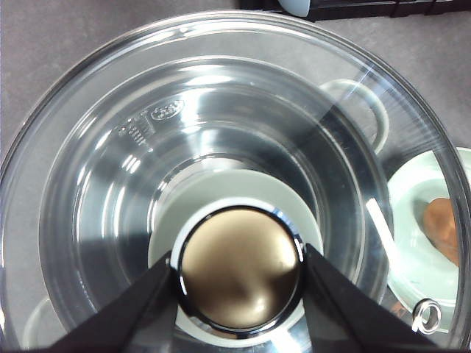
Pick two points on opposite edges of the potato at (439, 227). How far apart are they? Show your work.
Physical span ≈ 6.5 cm
Endpoints: (434, 199), (444, 255)
Span in pixels = √((444 − 434)² + (255 − 199)²) = 57 px
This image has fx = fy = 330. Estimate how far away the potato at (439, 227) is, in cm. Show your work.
Depth = focal length × physical span / span in pixels = 330 × 6.5 / 57 = 37.6 cm
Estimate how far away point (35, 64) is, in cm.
37.4
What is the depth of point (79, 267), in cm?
22.2
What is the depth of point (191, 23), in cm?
16.7
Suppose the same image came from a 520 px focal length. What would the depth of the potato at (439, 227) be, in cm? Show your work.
Depth = focal length × physical span / span in pixels = 520 × 6.5 / 57 = 59.3 cm
